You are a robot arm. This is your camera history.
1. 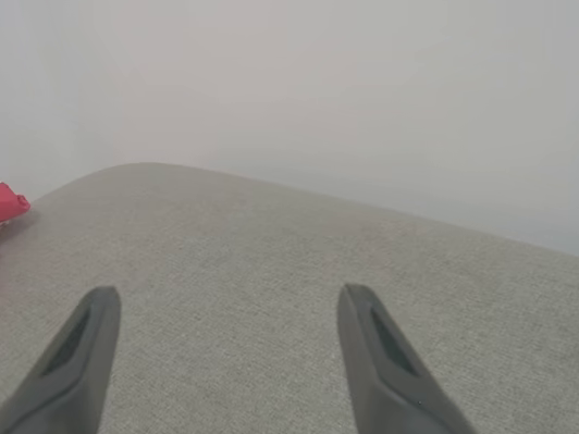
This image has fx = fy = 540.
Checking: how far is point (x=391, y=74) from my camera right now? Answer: 556 mm
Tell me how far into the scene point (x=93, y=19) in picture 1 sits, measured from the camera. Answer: 766 mm
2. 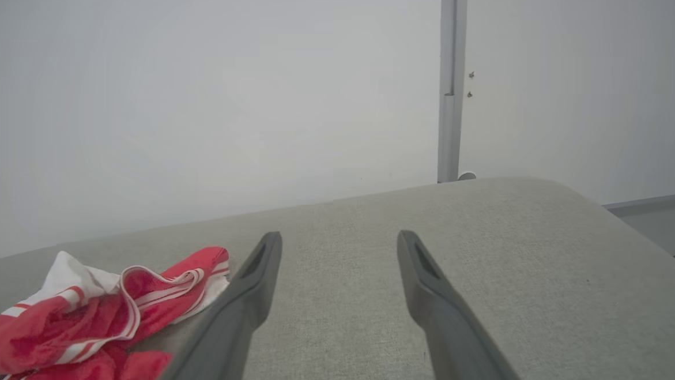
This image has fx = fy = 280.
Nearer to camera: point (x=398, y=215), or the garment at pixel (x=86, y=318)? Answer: the garment at pixel (x=86, y=318)
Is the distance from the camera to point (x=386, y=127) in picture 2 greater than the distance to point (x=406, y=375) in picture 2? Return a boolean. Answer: true
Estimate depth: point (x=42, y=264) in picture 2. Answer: 446 mm
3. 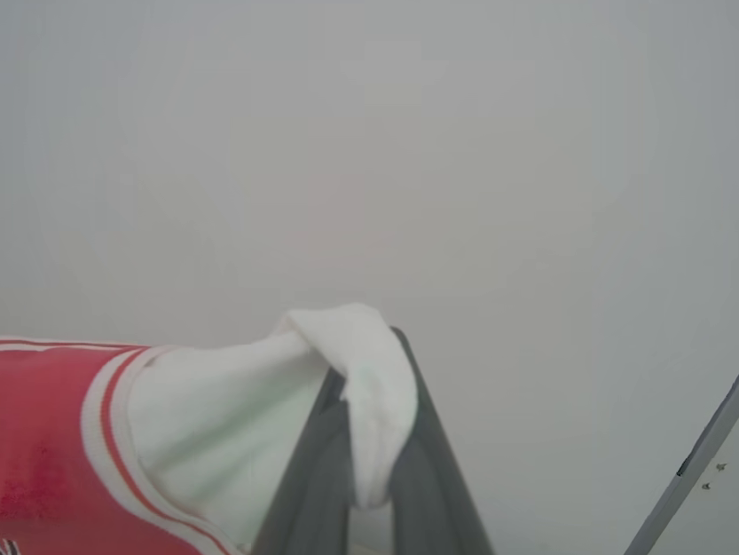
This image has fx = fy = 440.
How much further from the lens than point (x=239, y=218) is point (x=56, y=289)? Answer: 99 mm
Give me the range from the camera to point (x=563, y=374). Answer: 523 mm
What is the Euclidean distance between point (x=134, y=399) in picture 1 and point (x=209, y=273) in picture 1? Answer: 121 mm
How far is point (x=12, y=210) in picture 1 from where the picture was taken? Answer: 485 mm
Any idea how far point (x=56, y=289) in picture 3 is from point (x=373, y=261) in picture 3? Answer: 472 mm
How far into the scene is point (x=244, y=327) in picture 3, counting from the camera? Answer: 586 mm
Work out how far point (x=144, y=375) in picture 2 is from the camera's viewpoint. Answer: 194 mm
